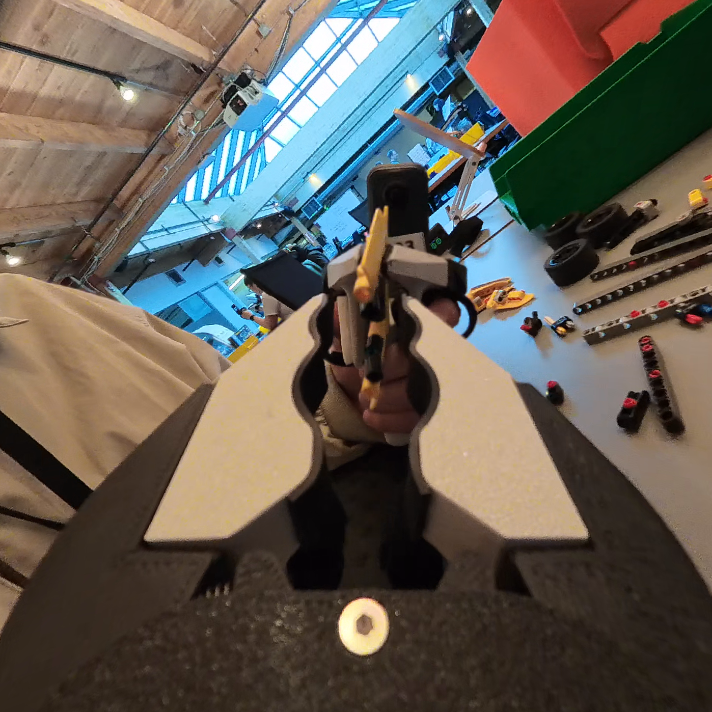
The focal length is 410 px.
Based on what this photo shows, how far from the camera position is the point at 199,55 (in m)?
4.03

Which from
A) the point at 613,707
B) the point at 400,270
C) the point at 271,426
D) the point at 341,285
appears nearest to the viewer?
the point at 613,707

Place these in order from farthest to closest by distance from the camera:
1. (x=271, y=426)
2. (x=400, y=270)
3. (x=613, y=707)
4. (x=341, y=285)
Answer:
(x=341, y=285) → (x=400, y=270) → (x=271, y=426) → (x=613, y=707)

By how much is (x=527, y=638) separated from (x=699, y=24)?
0.57 meters

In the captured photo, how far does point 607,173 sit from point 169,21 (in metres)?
4.88

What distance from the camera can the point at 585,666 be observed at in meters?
0.05

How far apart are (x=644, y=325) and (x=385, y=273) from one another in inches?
7.61

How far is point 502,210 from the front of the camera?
82.8cm

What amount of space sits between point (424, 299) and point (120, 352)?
0.27m

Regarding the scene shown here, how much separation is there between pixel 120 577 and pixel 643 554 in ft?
0.25

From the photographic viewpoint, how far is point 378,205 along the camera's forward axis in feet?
0.99

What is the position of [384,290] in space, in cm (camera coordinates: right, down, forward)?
(1.2, -2.8, 17.0)

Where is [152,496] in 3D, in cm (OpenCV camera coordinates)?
(-3.4, 2.3, 7.2)

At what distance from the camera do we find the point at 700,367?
0.663ft

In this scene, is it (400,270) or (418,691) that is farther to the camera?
(400,270)

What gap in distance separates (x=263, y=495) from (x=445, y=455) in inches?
1.31

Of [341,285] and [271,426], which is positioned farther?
[341,285]

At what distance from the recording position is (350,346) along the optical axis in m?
0.21

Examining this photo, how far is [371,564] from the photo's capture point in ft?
0.78

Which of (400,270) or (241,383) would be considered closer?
(241,383)

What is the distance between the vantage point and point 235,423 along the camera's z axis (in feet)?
0.28

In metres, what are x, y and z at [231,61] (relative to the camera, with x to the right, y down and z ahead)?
(-1.384, -3.301, 4.524)

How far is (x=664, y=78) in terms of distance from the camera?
0.39m
